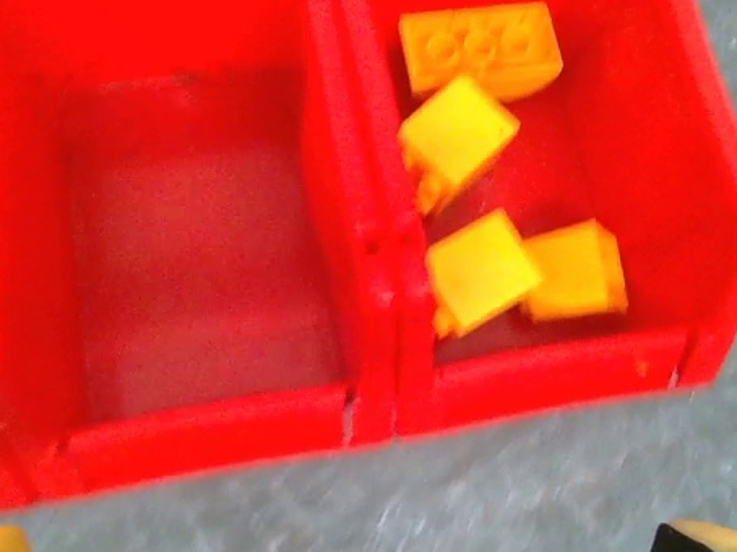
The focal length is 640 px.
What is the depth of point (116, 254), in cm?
25.8
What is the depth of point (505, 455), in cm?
25.4
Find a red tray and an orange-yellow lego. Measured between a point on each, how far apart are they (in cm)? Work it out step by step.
Red tray: at (120, 237), depth ≈ 25.9 cm
Orange-yellow lego: at (502, 44), depth ≈ 26.3 cm
Difference across the image ≈ 17.6 cm
Depth difference = 26.3 - 25.9 = 0.4 cm
Straight-line distance = √(difference across the image² + depth difference²) = √(17.6² + 0.4²) = 17.6 cm
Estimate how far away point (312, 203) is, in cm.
25.8
